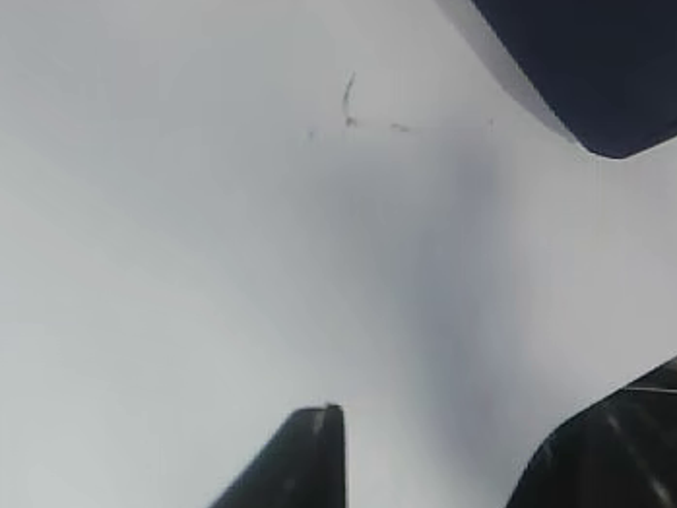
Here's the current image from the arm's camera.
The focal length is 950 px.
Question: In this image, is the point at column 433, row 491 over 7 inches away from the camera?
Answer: Yes.

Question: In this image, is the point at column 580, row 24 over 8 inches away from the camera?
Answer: Yes.

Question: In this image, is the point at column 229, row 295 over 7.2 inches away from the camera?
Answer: Yes.

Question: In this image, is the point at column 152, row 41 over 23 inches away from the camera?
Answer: No.

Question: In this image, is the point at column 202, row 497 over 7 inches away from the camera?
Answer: Yes.

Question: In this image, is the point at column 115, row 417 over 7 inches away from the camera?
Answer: Yes.

